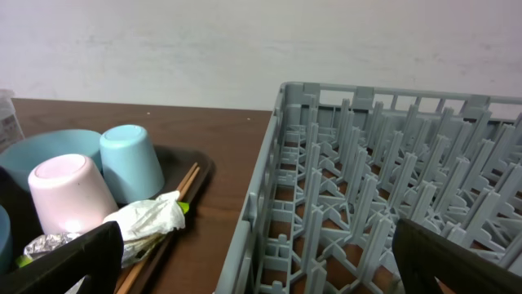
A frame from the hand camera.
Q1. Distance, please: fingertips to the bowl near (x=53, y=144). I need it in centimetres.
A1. The gap is 42.3cm.

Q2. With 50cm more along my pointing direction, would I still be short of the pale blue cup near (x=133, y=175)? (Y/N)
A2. N

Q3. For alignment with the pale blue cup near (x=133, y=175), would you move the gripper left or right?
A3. Confirmed: left.

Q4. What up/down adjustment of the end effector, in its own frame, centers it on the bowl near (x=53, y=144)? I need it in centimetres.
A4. For the arm to point straight at the bowl near (x=53, y=144), its up/down shift in gripper coordinates is 8.7cm down.

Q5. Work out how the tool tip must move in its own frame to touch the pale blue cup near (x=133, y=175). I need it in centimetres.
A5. Move the gripper 15.8cm to the left, 9.9cm down and 21.1cm forward.

